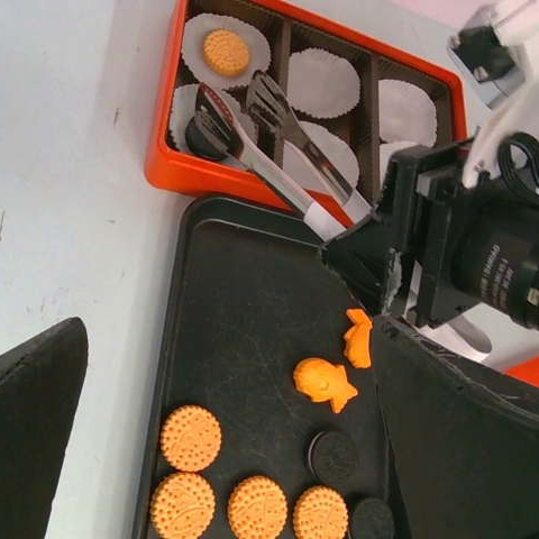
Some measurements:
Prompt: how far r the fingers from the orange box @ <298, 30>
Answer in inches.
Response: Approximately 17.1 inches

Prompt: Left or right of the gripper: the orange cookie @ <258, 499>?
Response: Right

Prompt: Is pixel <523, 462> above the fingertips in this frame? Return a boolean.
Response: False

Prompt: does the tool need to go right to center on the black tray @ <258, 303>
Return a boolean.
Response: True

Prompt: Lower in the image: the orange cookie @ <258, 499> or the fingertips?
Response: The orange cookie @ <258, 499>

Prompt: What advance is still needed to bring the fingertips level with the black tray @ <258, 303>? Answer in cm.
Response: Approximately 17.0 centimetres

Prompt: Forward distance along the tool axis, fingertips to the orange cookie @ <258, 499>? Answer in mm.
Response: Approximately 20 millimetres

